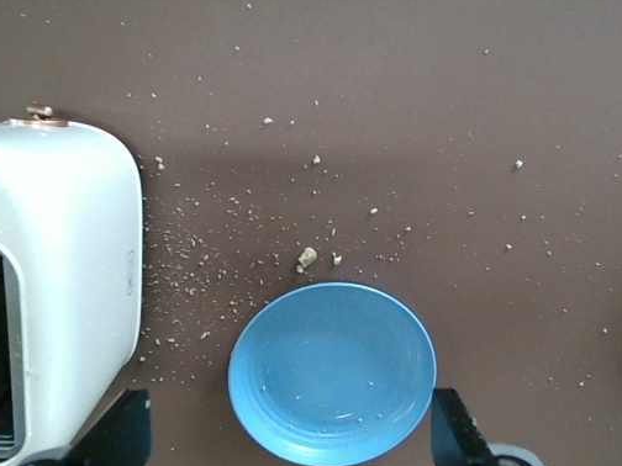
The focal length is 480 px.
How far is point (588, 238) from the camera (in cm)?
45.9
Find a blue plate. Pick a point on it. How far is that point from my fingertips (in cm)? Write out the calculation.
Where the fingertips would meet: at (292, 398), depth ~ 16.4 cm
Blue plate: at (333, 370), depth ~ 46.9 cm
Ahead = object depth - fingertip depth = 46.9 - 16.4 = 30.5 cm
Right of the fingertips ~ 2.1 cm
Down from the fingertips ~ 8.7 cm
Distance = sqrt(ahead**2 + right**2 + down**2) = sqrt(30.5**2 + 2.1**2 + 8.7**2) = 31.8 cm
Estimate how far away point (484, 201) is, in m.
0.443
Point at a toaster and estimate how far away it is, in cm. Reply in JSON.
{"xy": [35, 200], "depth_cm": 26.1}
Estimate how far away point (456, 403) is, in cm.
13.5
